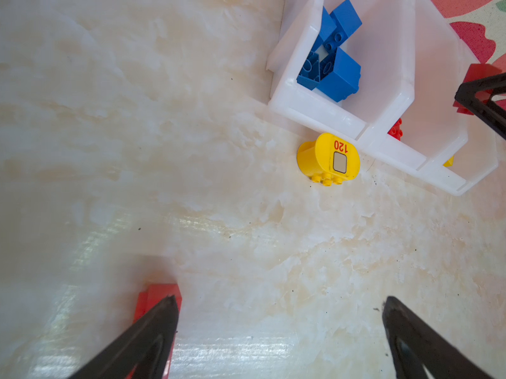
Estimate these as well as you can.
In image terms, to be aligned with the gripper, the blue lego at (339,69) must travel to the left.
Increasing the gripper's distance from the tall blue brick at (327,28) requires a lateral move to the left.
